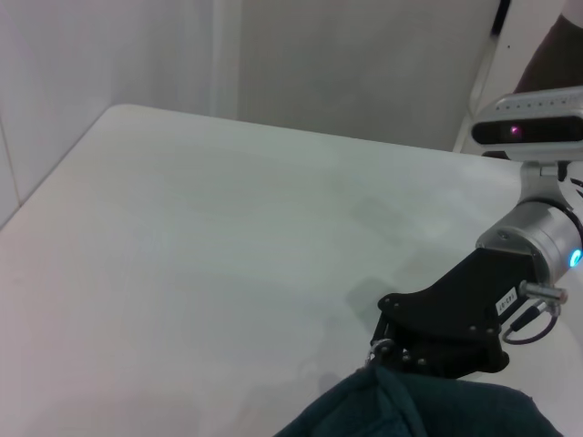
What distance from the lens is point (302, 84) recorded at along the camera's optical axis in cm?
170.1

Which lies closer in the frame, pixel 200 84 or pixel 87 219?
pixel 87 219

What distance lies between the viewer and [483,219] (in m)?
0.61

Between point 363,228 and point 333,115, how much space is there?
1230mm

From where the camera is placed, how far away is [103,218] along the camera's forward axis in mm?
541

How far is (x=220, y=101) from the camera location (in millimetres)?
1459

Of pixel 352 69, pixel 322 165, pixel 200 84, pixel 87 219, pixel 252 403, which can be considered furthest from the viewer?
pixel 352 69

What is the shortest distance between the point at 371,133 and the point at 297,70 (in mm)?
312

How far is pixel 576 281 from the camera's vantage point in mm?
539

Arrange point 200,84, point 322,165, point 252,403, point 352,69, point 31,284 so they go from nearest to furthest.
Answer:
1. point 252,403
2. point 31,284
3. point 322,165
4. point 200,84
5. point 352,69

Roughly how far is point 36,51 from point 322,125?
1313 mm

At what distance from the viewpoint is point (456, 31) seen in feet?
5.12

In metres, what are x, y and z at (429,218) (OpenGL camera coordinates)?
(0.155, 0.002, -0.599)

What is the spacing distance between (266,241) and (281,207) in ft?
0.20

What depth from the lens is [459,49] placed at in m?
1.59

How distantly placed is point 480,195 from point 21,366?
499mm

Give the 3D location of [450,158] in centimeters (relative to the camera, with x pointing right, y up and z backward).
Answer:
(20.9, 7.9, -70.7)

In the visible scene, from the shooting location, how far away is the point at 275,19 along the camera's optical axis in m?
1.59

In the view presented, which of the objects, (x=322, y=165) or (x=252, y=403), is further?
(x=322, y=165)

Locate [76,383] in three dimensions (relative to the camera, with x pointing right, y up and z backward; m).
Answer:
(-0.148, -0.116, -0.398)

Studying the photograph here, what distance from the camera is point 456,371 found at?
311 millimetres

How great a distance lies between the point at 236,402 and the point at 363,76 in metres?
1.41
